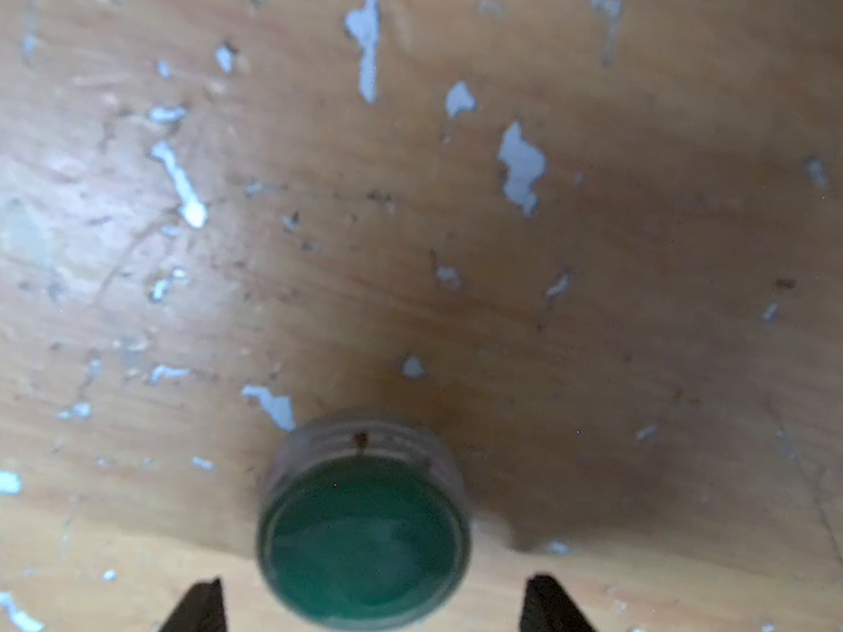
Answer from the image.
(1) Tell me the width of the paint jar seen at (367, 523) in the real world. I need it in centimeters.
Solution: 3.1
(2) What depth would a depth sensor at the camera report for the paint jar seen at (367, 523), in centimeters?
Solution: 8.4
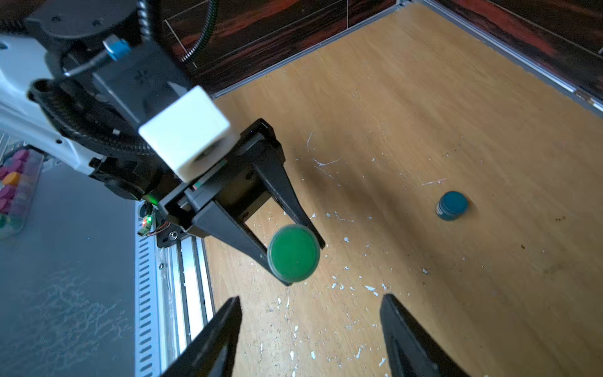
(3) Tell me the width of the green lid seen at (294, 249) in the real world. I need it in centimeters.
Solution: 3.1
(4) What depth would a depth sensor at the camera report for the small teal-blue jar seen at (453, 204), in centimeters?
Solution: 30.2
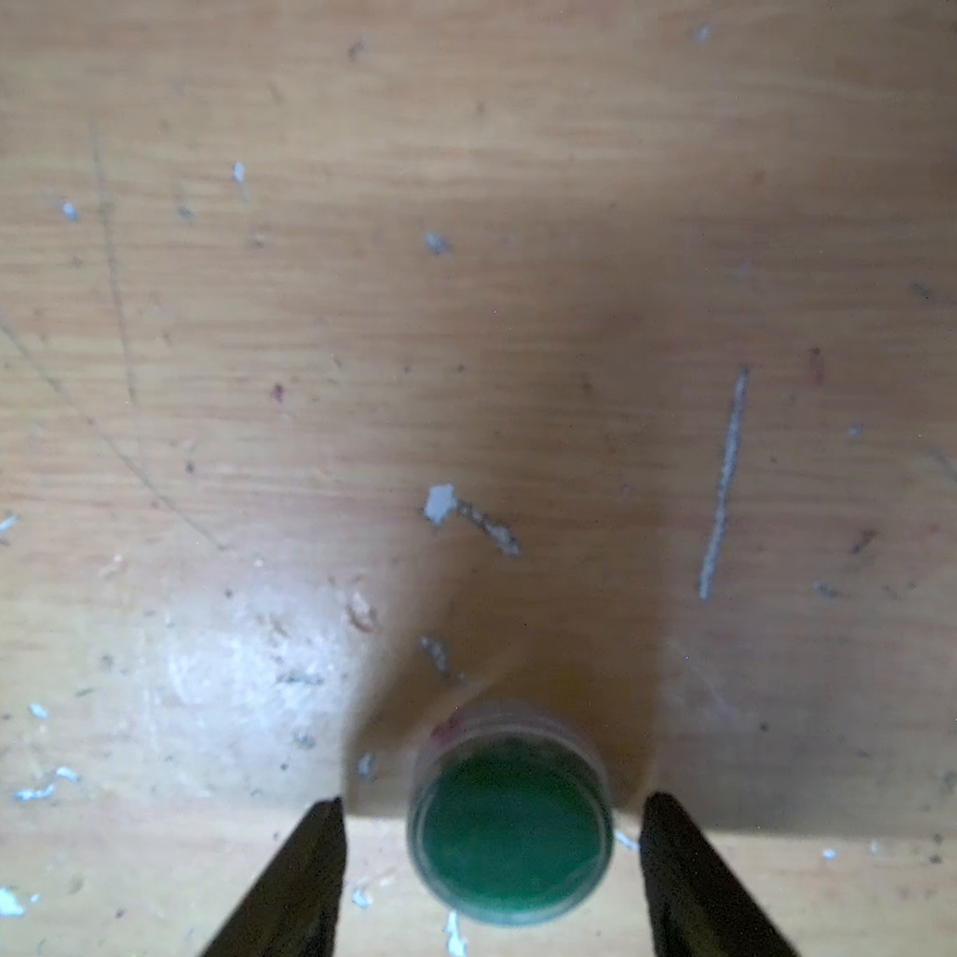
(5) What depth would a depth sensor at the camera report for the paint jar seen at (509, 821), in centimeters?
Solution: 8.4
